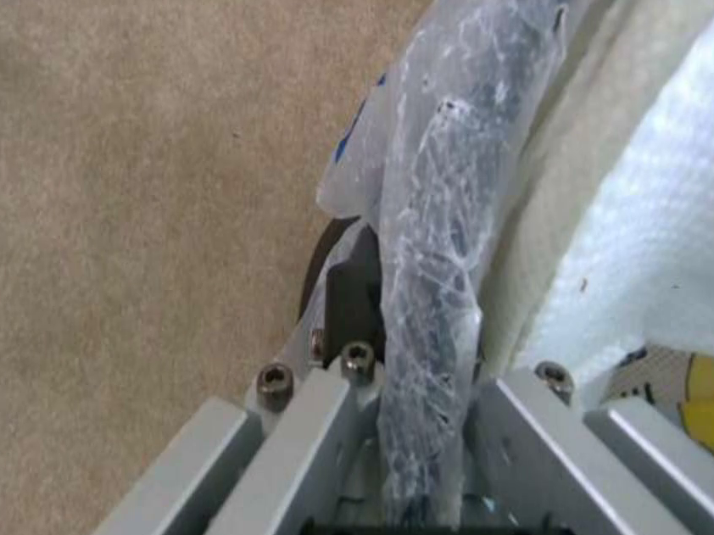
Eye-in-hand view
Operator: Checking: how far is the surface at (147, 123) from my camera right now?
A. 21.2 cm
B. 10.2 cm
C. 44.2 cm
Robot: C.
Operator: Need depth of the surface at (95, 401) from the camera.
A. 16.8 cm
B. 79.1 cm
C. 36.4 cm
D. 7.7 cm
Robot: C.
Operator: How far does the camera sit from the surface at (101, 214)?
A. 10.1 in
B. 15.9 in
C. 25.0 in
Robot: B.
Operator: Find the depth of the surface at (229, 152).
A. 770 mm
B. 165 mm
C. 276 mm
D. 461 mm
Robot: D.
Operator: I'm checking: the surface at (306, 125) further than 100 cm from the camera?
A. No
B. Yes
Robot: A.
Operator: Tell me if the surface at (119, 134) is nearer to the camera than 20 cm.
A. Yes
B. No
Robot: B.
